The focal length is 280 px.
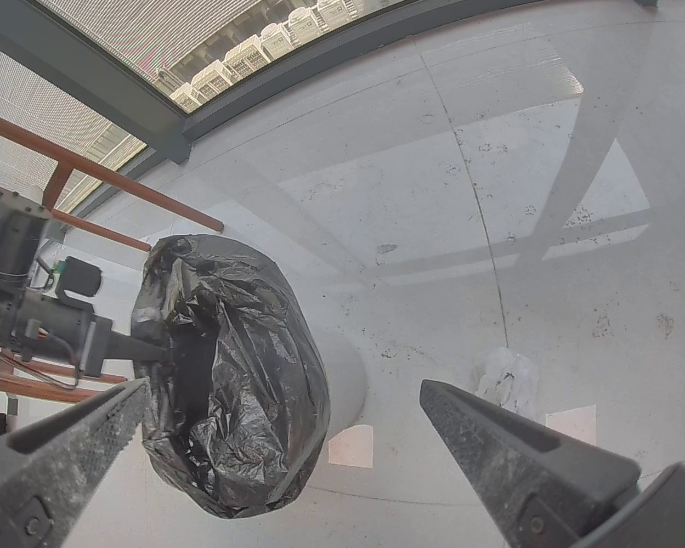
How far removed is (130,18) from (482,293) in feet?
3.44

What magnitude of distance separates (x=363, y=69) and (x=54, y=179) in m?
0.74

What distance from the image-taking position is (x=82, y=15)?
14.44 inches

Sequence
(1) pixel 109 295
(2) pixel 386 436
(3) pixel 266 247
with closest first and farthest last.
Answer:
(2) pixel 386 436 < (3) pixel 266 247 < (1) pixel 109 295

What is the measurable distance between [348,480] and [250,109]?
0.97 meters

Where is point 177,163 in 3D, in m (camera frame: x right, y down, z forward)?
(-0.578, -0.392, 0.846)

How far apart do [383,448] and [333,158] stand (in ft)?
1.78

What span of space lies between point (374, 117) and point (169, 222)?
2.237 ft

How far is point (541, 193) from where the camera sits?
411 millimetres

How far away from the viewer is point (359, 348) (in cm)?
46.6

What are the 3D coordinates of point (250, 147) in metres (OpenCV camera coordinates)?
(-0.248, -0.351, 0.707)

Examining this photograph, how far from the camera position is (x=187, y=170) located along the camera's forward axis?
2.689 ft

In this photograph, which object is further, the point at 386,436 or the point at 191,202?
the point at 191,202

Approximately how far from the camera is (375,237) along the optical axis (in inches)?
19.83

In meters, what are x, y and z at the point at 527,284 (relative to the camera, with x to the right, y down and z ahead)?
(0.273, 0.019, 0.391)

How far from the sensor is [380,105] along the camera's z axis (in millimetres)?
574

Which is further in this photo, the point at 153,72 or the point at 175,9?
the point at 153,72

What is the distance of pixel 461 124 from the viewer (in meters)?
0.49

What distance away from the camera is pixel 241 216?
2.085ft

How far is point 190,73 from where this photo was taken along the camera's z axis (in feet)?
2.25

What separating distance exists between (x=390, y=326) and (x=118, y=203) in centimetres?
132.0

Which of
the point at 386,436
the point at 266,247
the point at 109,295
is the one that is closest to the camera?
the point at 386,436
